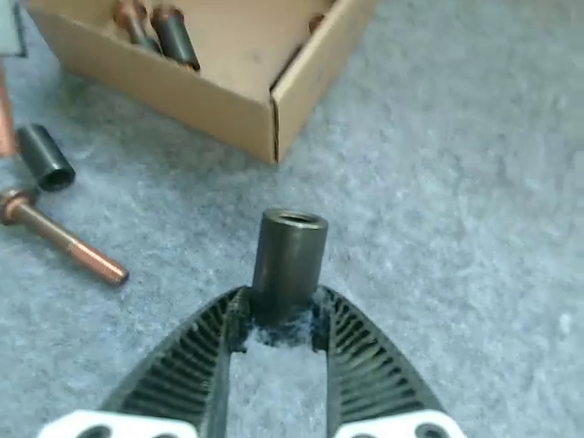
What's the spatial distance between the held sleeve at [291, 259] and the point at [401, 400]? Use metres. Answer: ~0.040 m
I'd like the distance from the camera to the held sleeve at [291, 259]. Use metres. Answer: ~0.102 m
Who is nearer to the camera, the point at [51, 117] or the point at [165, 286]? Answer: the point at [165, 286]
Who is nearer to the camera, the point at [325, 50] or the point at [389, 56]? Answer: the point at [325, 50]
Could you check which is nearer to the camera, the point at [434, 191] or the point at [401, 400]? Answer: the point at [401, 400]
